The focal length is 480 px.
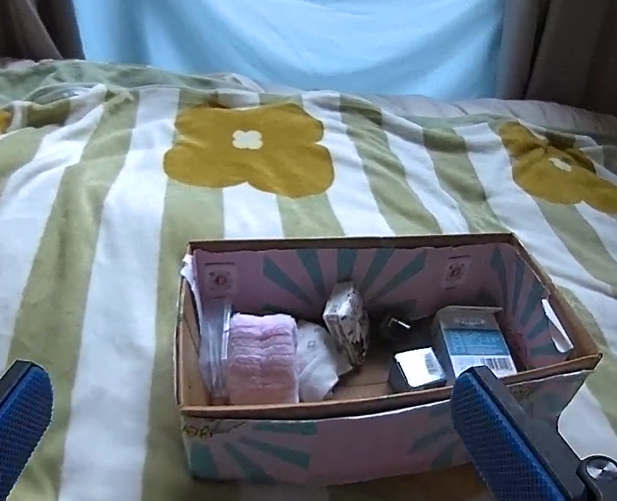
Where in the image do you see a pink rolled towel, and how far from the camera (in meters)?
[261,359], 0.365 meters

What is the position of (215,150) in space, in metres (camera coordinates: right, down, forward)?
(-0.134, -0.146, 0.673)

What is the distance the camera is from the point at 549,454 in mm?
83

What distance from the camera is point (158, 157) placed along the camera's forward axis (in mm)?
641

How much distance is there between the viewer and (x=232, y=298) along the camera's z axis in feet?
1.431

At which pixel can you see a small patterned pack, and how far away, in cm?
[346,318], 41.4 cm

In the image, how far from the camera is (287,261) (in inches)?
16.79

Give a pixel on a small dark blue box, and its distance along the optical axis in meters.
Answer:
(415, 368), 0.404 meters

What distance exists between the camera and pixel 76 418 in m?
0.359

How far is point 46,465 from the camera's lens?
32.2 cm

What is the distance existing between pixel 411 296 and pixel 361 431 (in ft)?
0.652

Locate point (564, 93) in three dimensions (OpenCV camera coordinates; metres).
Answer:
(0.680, -0.399, 1.067)

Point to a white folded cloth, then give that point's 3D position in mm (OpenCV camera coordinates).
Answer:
(319, 370), at (10, 101, 393)

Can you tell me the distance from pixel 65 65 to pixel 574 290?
0.948 m

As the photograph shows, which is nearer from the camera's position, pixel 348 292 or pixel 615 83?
pixel 348 292

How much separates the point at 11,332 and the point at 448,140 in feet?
2.391

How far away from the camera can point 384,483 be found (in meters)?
0.354

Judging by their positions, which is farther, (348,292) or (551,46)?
(551,46)

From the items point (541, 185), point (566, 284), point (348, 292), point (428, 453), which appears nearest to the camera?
point (428, 453)

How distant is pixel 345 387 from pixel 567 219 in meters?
0.489

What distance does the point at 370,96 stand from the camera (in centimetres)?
96.0

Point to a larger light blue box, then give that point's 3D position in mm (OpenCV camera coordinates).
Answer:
[473,340], at (161, 86, 436)

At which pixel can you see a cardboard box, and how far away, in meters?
(315, 448), 0.305 meters
